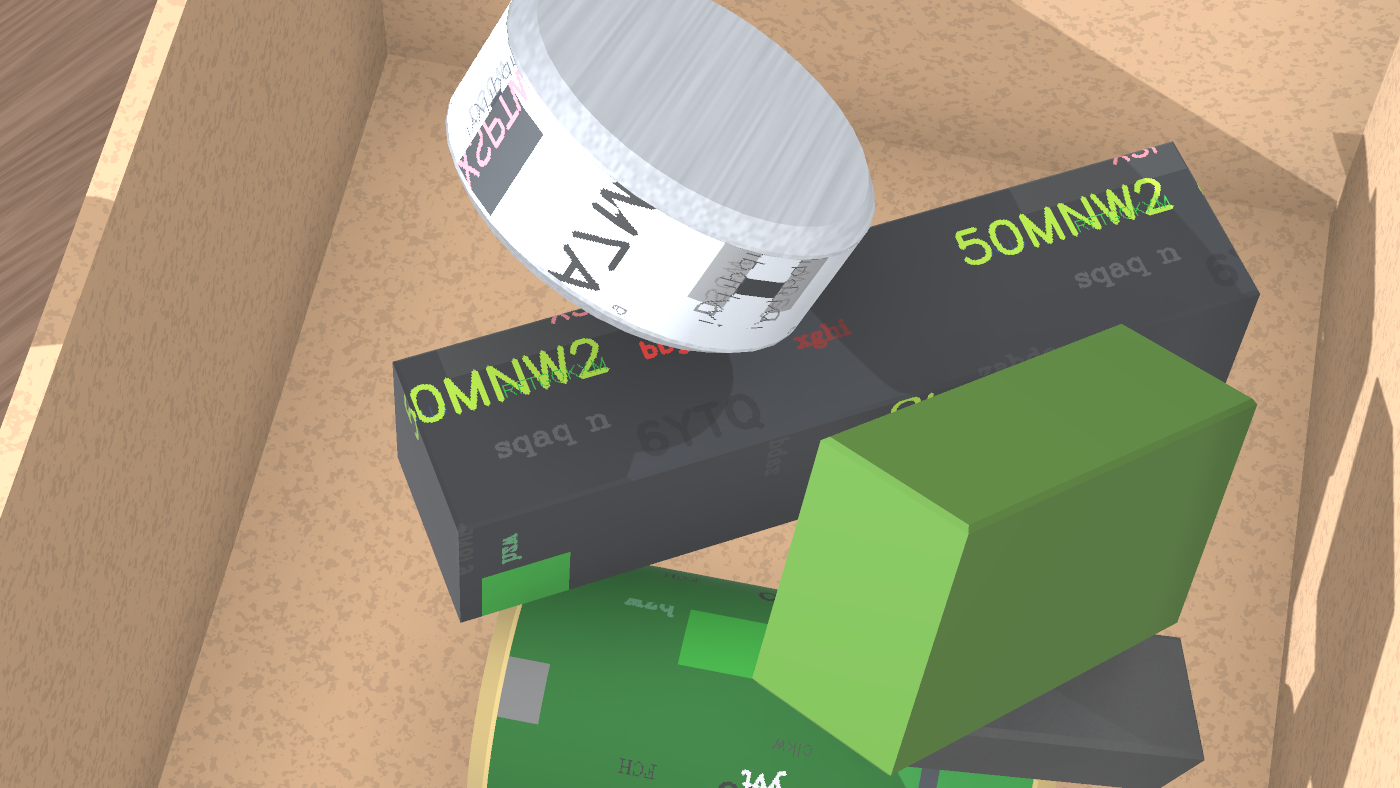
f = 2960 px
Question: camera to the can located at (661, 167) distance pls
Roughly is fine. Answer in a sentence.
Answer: From where the picture was taken, the can located at (661, 167) is about 561 millimeters away.

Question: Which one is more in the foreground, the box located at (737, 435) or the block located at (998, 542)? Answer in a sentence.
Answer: Of the box located at (737, 435) and the block located at (998, 542), the one in front from the camera's view is the block.

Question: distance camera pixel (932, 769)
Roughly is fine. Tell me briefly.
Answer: Along the camera's viewing axis, pixel (932, 769) is 613 millimeters out.

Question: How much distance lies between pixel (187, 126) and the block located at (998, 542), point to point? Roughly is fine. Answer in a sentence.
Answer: The distance separating pixel (187, 126) and the block located at (998, 542) is roughly 191 millimeters.

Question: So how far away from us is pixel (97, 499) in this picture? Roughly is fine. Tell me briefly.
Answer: Pixel (97, 499) lies at roughly 580 millimeters from the camera.

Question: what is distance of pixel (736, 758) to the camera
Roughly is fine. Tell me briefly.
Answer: The depth of pixel (736, 758) is 615 millimeters.

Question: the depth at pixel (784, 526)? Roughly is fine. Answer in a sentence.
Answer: The estimated depth of pixel (784, 526) from the camera is 712 millimeters.

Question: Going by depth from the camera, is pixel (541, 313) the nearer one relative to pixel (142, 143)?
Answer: no

